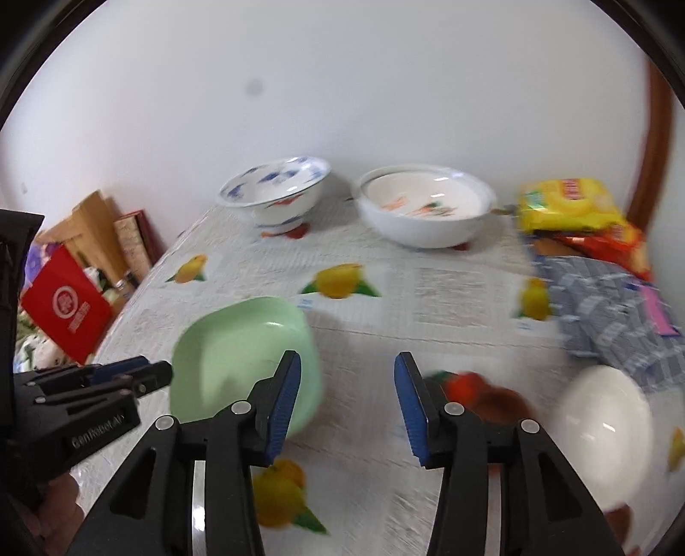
1. hey which is further back, the spot at pixel (400, 458) or the spot at pixel (284, 267)
The spot at pixel (284, 267).
2. What's the depth of the spot at pixel (438, 220) in this frame? Round it. Spell it out.
Twenty-seven centimetres.
3. Quick one: depth of the spot at pixel (386, 209)? Round it. Spell it out.
Thirty-nine centimetres.
4. Say whether the spot at pixel (526, 125) is located less than 70 centimetres from the camera that shot this. Reply YES or NO.
YES.
